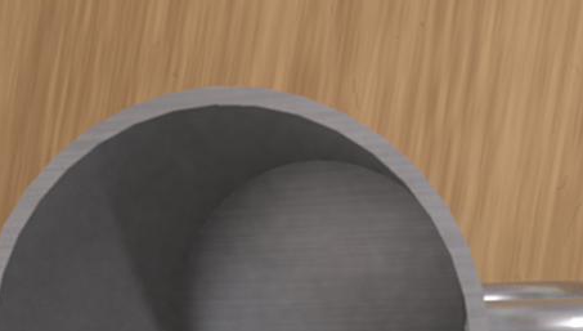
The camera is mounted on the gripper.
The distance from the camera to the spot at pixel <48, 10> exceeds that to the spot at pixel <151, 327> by 1.7 inches.
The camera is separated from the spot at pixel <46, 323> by 6.2 inches.
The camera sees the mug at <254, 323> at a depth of 8.9 inches.
